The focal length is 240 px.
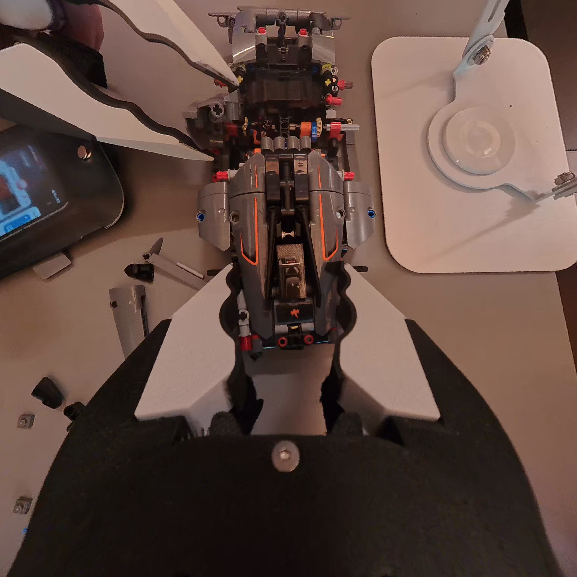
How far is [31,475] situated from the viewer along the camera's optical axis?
169 mm

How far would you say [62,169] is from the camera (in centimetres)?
18.4

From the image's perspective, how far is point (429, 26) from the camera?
23.5cm

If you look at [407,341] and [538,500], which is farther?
[538,500]

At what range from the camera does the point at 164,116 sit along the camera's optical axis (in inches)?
8.35

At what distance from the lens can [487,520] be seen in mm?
44

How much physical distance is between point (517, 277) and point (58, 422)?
1.224 feet

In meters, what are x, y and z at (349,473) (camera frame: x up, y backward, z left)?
(-0.036, -0.047, -0.012)

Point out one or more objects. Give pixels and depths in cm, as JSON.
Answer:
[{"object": "beige table", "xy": [437, 328], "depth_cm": 19.4}, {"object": "lego car", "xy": [287, 218], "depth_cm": 14.4}]

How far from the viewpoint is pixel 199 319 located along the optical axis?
9.0 cm

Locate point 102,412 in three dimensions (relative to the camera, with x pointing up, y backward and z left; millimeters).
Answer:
(-31, -60, 46)

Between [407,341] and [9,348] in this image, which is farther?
[9,348]

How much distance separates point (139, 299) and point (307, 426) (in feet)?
0.514

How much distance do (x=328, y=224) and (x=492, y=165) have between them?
173 mm

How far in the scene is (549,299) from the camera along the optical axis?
0.658ft

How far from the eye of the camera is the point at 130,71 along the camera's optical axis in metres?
0.217

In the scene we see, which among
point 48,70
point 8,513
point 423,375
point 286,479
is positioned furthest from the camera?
point 8,513

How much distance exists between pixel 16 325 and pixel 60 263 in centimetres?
5.7
